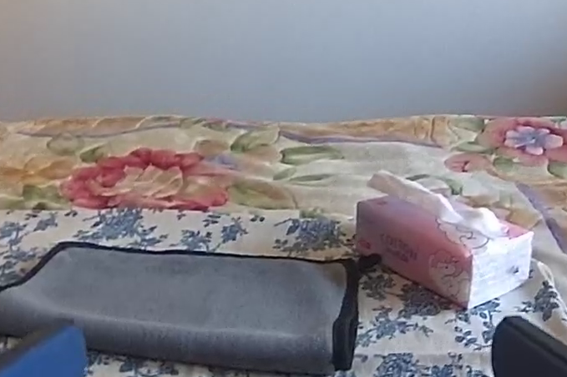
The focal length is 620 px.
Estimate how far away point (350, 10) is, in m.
1.750
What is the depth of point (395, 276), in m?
0.573
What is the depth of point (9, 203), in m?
0.762
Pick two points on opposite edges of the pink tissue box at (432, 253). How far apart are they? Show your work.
Actual size ≈ 17.3 cm
Edges: (356, 236), (529, 275)
Apparent size = √((529 - 356)² + (275 - 236)²) = 177 px
